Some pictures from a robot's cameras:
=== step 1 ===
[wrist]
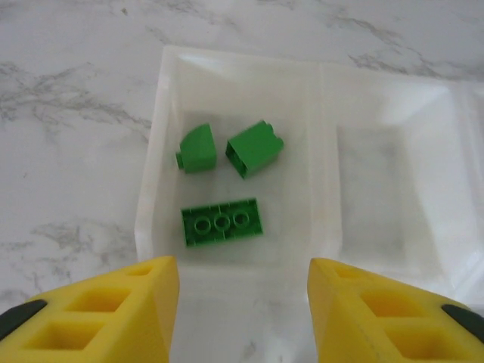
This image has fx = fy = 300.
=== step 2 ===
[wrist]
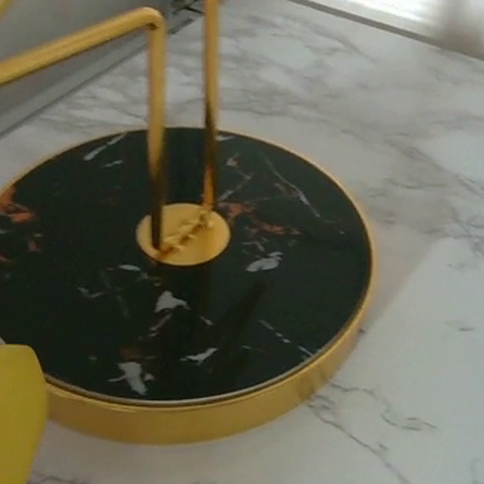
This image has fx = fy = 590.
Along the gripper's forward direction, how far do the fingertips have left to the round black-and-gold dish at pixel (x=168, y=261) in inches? 4.3 inches
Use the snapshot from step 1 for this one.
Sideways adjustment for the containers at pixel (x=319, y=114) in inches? right 2.2 inches
